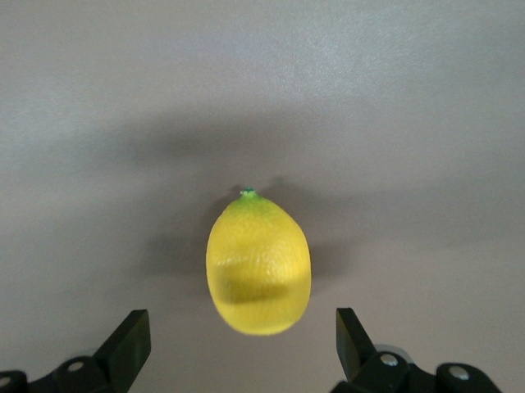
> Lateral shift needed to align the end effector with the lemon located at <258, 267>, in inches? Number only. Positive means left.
-0.3
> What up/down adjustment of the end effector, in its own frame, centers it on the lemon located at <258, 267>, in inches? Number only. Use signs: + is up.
0.8
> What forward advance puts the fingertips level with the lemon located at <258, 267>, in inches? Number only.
0.4
